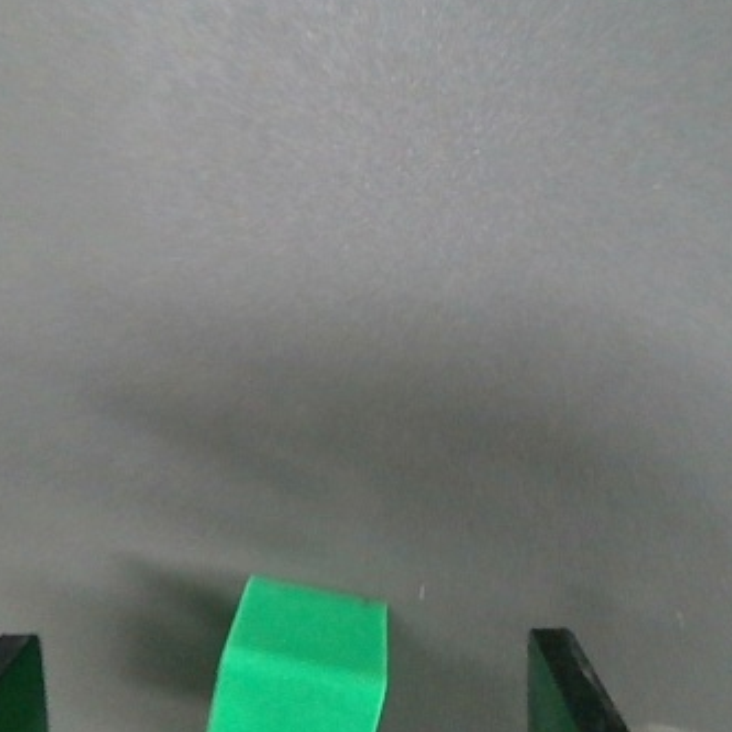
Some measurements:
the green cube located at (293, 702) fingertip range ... 6 mm
